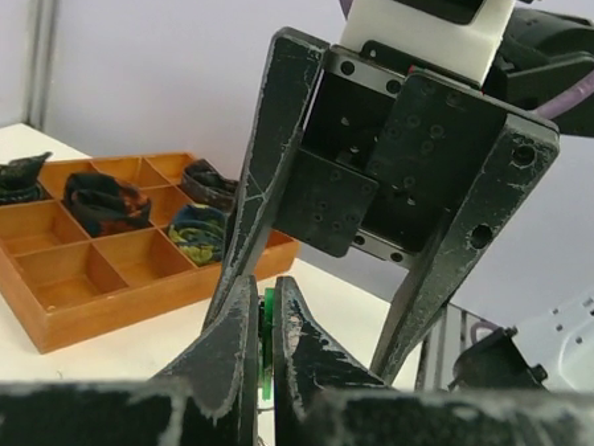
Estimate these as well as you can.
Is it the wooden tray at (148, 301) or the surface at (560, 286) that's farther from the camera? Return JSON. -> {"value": "surface at (560, 286)"}
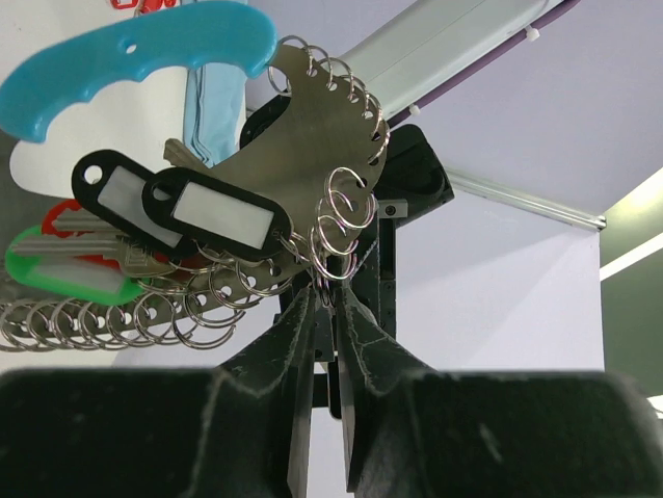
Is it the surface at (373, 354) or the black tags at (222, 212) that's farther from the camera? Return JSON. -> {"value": "black tags at (222, 212)"}
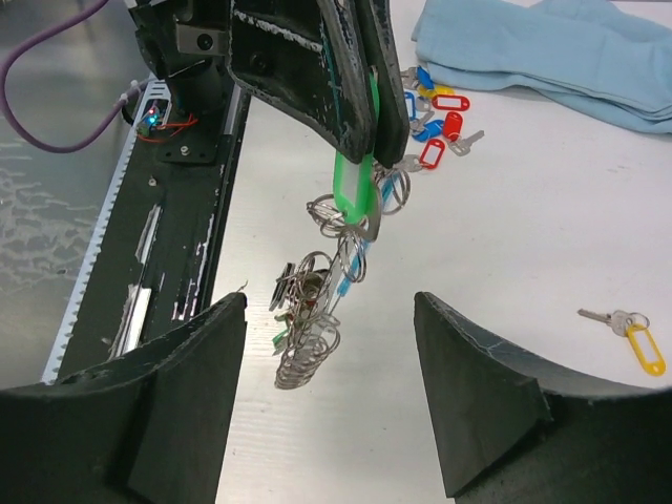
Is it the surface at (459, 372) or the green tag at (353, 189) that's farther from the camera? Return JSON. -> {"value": "green tag at (353, 189)"}
